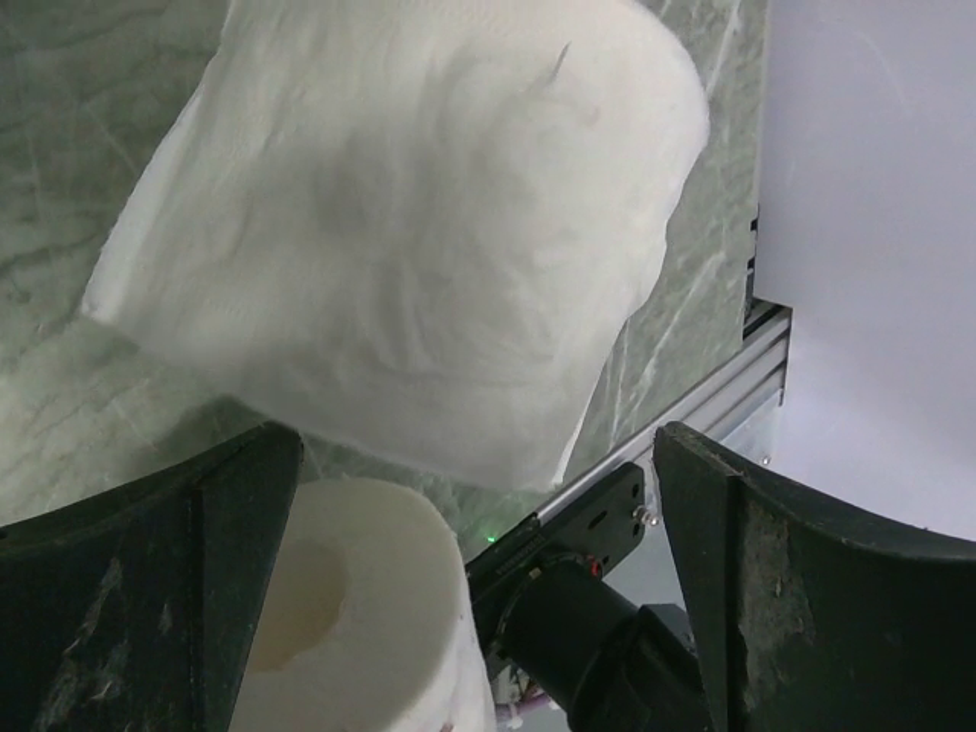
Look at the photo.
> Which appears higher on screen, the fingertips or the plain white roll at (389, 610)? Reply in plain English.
In the frame, the fingertips appear higher than the plain white roll at (389, 610).
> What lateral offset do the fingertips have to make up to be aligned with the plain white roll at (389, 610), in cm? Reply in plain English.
Measured left/right from the fingertips, the plain white roll at (389, 610) sits 2.7cm to the left.
